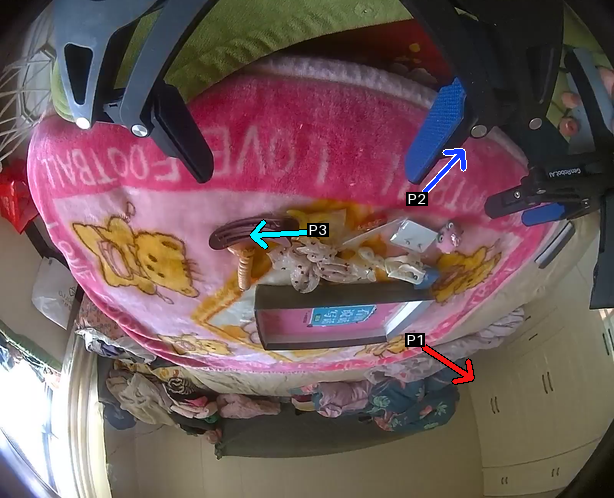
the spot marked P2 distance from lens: 22.5 cm.
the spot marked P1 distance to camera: 208.5 cm.
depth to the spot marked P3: 26.8 cm.
